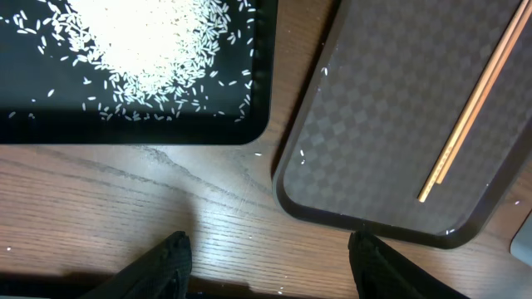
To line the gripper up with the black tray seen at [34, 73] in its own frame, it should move 179 mm to the left and 35 mm up.
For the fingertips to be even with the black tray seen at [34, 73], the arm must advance 139 mm.
